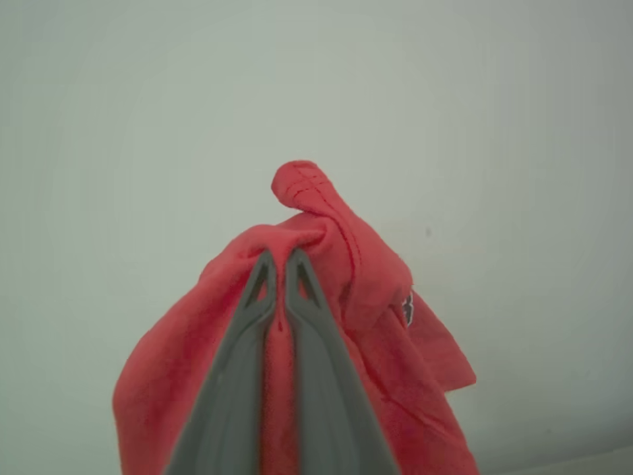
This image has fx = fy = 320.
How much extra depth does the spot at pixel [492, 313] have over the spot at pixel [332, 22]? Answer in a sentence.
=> The spot at pixel [492, 313] is more remote from the camera than the spot at pixel [332, 22] by 0.06 metres.
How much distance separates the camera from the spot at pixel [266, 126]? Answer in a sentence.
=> Looking through the camera, the spot at pixel [266, 126] is about 0.36 metres away.
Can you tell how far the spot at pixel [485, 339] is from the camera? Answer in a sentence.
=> The distance from the camera to the spot at pixel [485, 339] comes out to 0.41 metres.
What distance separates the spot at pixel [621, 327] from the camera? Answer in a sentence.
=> Looking through the camera, the spot at pixel [621, 327] is about 0.42 metres away.
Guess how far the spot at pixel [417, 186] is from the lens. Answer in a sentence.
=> As far as I can tell, the spot at pixel [417, 186] is 0.37 metres from the camera.
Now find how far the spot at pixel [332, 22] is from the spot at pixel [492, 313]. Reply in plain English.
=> Straight-line distance, the spot at pixel [492, 313] to the spot at pixel [332, 22]: 0.38 metres.
